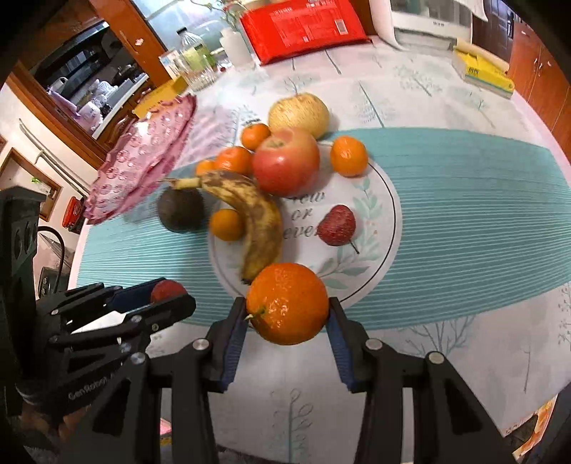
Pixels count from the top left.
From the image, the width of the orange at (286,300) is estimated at 3.9 cm.
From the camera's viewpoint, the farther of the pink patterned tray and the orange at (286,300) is the pink patterned tray.
